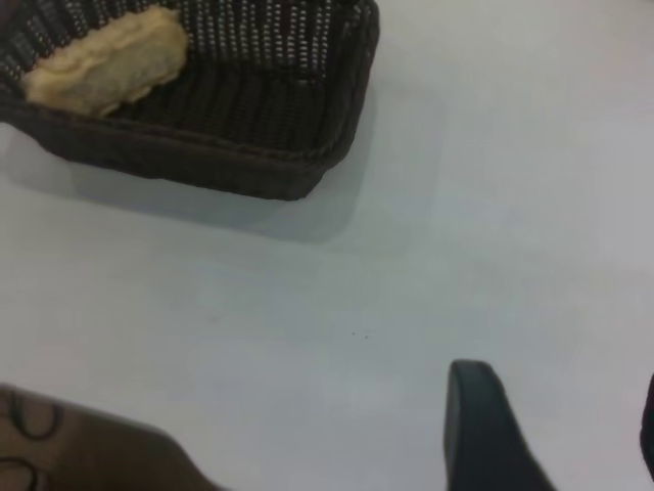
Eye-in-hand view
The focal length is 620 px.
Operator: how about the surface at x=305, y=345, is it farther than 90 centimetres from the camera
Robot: No
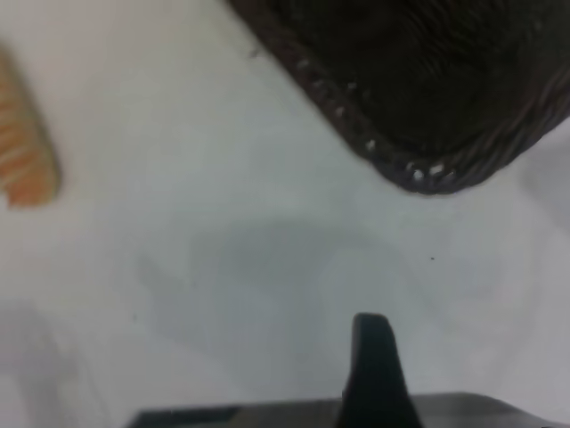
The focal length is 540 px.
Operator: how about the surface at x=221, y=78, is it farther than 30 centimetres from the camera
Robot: Yes
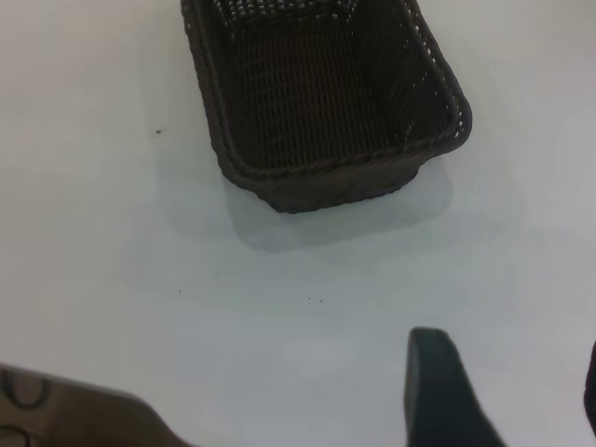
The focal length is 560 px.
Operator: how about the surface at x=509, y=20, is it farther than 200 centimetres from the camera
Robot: No
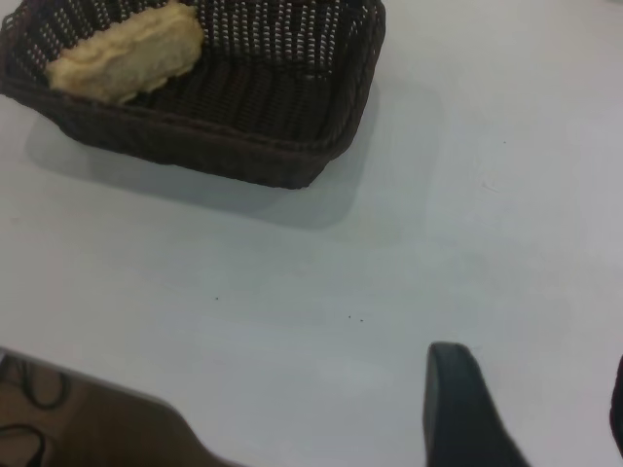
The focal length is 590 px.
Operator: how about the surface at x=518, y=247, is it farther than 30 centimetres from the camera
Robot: Yes
